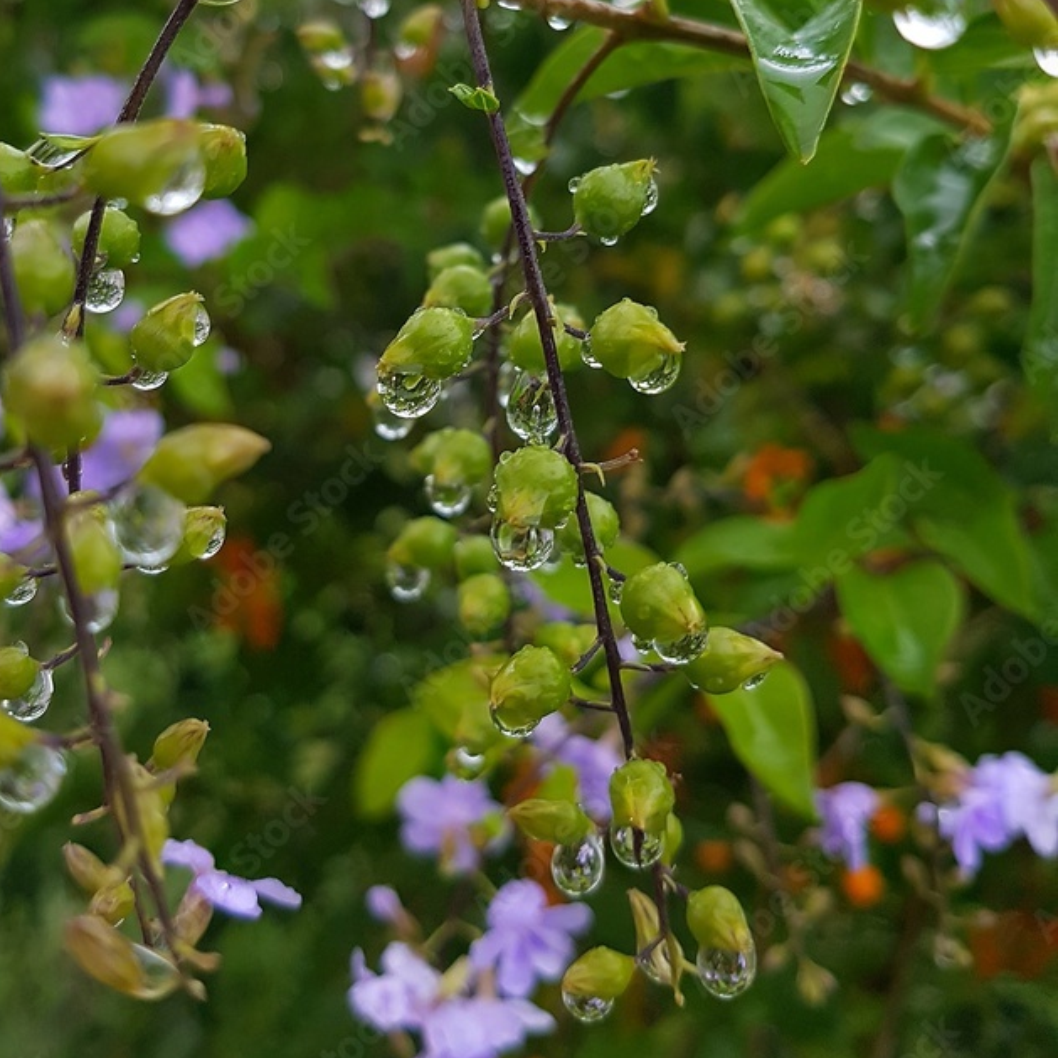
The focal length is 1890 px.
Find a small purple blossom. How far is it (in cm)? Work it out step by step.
Pixel: (226, 883)
Edges: (160, 851), (293, 910)
Size in pixels = sqrt((293 - 160)**2 + (910 - 851)**2) = 145 px
Physical size ~ 1.3 cm
Depth = focal length * physical size / size in pixels = 1890 * 1.3 / 145 = 16.9 cm
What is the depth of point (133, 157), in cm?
13.7
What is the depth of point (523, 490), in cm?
15.0
